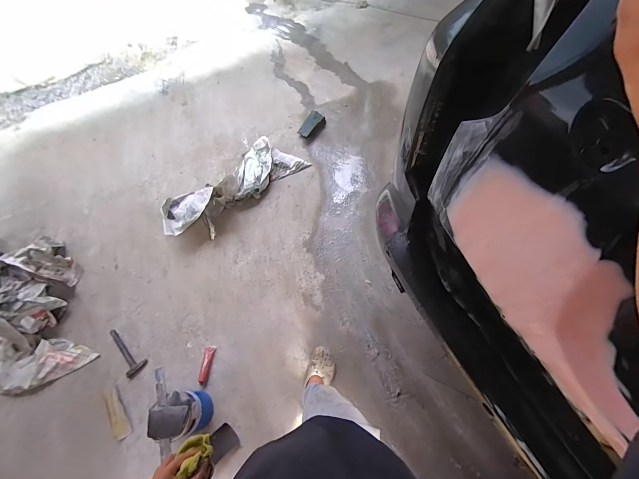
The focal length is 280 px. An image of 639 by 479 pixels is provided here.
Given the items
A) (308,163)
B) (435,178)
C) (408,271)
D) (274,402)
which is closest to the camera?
(435,178)

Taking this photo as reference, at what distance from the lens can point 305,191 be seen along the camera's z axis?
171.2cm

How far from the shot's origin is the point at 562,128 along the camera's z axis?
301 mm

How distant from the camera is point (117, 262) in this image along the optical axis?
1476mm

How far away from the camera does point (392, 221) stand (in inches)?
30.99

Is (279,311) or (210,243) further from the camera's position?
(210,243)

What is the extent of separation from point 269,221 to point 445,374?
116.9 cm

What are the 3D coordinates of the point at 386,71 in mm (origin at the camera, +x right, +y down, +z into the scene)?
(517, -1303, 2171)

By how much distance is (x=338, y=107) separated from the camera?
2.01m

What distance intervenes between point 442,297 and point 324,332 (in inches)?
29.88

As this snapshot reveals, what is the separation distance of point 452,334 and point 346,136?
1546mm

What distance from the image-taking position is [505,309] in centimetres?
48.0

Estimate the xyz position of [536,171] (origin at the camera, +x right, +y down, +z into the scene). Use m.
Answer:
(0.256, -0.080, 0.330)

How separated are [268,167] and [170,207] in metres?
0.62

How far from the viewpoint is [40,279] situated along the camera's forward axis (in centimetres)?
127.4

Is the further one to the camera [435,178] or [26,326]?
[26,326]

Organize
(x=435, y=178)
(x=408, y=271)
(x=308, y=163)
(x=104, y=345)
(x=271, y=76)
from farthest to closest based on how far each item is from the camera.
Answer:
1. (x=271, y=76)
2. (x=308, y=163)
3. (x=104, y=345)
4. (x=408, y=271)
5. (x=435, y=178)

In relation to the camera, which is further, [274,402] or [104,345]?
[104,345]

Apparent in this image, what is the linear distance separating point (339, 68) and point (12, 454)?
9.409ft

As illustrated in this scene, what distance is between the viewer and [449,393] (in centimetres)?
120.7

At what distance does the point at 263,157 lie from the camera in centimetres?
180.5

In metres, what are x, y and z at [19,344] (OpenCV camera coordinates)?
(-1.269, 0.444, 1.185)

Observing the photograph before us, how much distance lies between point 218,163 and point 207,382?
4.241ft
